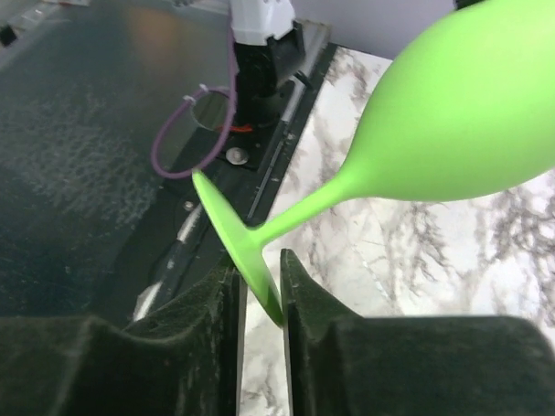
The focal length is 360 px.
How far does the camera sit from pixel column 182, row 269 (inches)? 16.4 in
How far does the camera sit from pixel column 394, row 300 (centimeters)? 41.3 cm
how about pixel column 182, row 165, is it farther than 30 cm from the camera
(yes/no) yes
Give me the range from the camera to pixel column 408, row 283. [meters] 0.425 m
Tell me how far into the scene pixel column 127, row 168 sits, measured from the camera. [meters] 0.489 m
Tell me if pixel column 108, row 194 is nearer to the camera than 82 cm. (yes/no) yes
